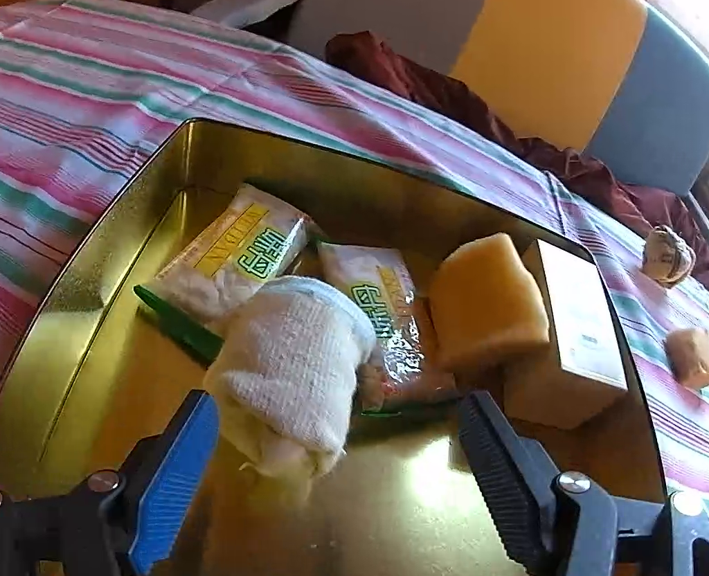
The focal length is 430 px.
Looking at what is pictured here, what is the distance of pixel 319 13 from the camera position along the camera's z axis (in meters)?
0.806

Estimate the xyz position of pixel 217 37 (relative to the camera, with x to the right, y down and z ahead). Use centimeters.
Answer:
(-15.3, -28.5, 40.4)

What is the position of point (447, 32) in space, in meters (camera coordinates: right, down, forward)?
(0.209, -0.553, 0.791)

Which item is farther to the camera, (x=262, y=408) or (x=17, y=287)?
(x=17, y=287)

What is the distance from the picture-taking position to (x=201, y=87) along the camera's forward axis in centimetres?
32.6

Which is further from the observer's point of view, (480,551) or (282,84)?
(282,84)

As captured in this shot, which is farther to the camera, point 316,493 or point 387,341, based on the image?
point 387,341

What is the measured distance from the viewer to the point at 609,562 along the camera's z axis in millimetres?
50

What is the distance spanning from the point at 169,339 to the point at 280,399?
7.9 cm

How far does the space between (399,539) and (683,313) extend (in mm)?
455

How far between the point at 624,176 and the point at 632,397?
0.955 metres

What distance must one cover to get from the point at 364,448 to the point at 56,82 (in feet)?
1.241

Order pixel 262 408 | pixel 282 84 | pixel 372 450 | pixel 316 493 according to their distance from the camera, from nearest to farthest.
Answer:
1. pixel 262 408
2. pixel 316 493
3. pixel 372 450
4. pixel 282 84

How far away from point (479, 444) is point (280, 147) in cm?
19.1

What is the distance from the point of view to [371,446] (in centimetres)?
18.5

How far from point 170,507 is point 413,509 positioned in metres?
0.126

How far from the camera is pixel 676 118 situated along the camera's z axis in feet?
2.596

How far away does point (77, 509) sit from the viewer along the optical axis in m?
0.060

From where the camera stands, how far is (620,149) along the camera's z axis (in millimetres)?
863

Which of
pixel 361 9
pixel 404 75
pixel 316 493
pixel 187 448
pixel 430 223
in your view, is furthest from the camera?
pixel 361 9

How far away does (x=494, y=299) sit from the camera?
191 millimetres

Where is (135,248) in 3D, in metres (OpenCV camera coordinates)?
(-0.112, -0.020, 0.196)

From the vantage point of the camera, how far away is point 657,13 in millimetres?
690
